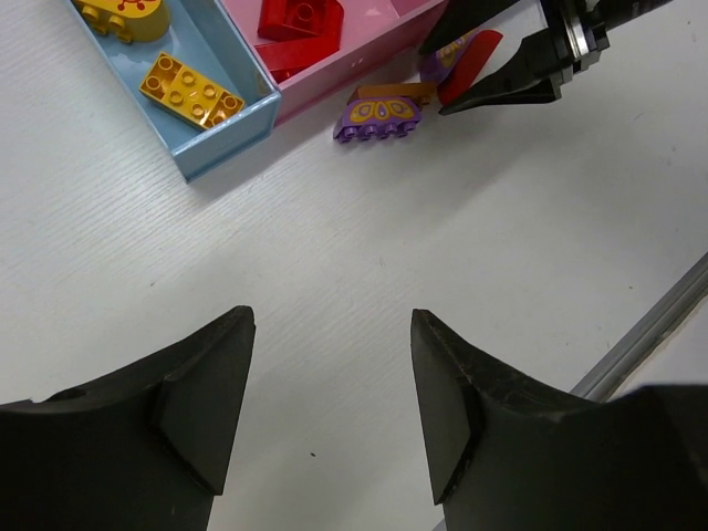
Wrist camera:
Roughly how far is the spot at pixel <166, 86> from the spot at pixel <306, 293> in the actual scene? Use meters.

approx 0.176 m

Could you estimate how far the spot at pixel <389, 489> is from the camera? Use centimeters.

34.7 cm.

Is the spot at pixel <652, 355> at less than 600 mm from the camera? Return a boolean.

True

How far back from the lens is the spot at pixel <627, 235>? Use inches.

I'd estimate 16.2 in.

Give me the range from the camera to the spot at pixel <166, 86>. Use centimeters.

It's roughly 29.6 cm from the lens.

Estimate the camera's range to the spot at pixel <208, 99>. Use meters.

Roughly 0.296 m.

